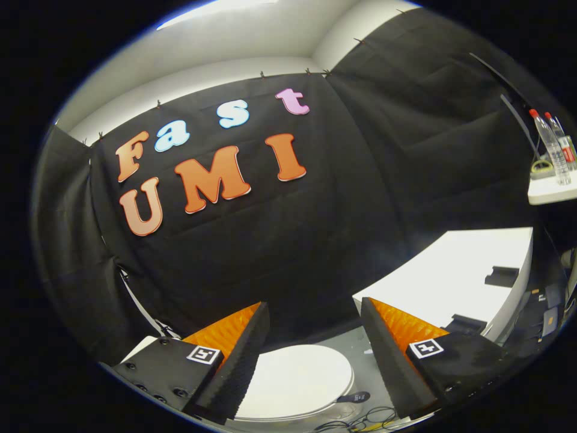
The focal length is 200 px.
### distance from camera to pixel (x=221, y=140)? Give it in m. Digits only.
1.149

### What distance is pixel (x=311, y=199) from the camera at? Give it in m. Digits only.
1.228

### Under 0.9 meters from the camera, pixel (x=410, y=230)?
no

